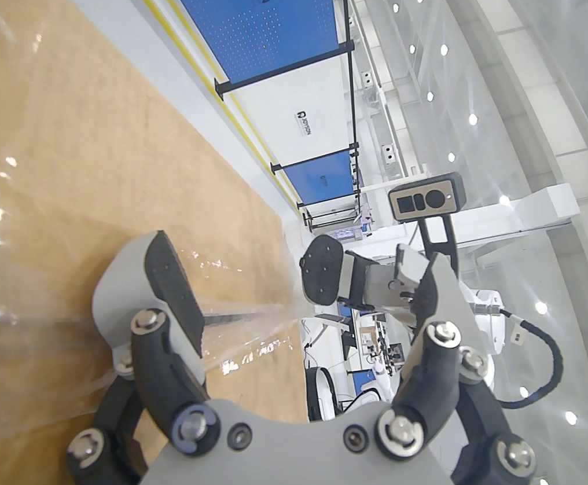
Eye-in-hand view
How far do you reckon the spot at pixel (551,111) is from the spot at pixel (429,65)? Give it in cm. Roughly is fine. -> about 427 centimeters
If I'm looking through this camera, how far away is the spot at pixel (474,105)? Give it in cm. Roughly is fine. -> about 798 centimeters
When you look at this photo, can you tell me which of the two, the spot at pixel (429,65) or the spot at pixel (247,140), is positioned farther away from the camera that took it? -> the spot at pixel (429,65)
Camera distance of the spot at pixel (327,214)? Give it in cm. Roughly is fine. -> about 537 centimeters
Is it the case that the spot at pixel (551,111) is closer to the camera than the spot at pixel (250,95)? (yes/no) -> no
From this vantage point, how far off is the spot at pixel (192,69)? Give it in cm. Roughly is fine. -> about 191 centimeters
